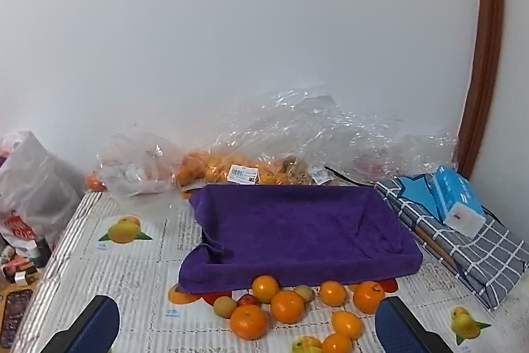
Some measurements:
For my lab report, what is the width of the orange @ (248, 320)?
42 mm.
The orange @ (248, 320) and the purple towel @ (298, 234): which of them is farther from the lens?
The purple towel.
